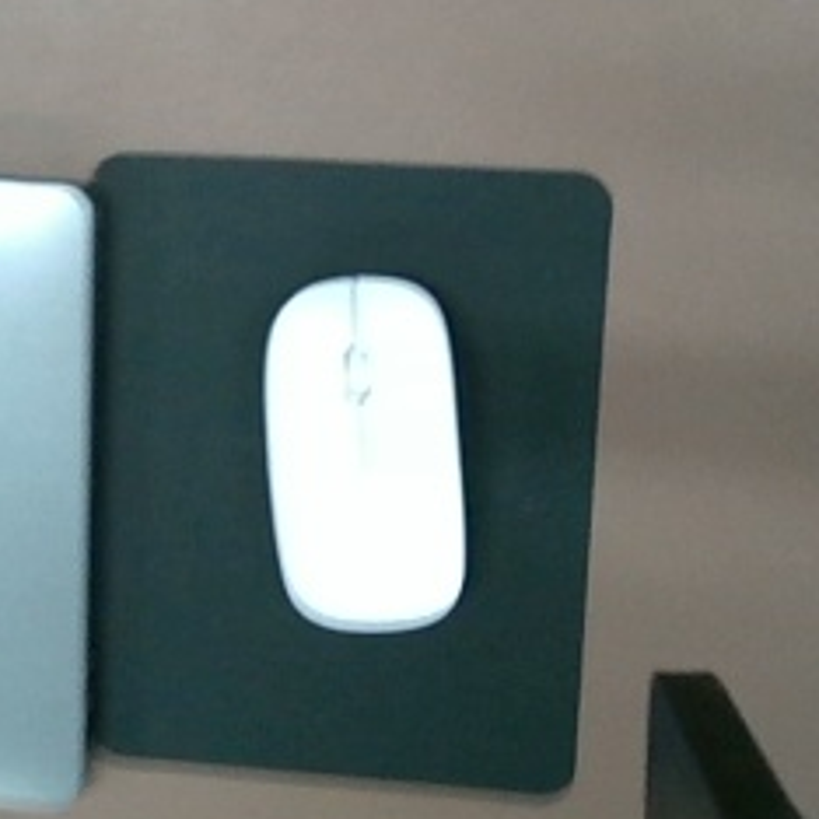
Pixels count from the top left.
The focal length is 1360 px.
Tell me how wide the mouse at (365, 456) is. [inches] approximately 2.3 in
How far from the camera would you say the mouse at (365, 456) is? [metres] approximately 0.413 m
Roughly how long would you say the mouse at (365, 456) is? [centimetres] approximately 11.2 cm
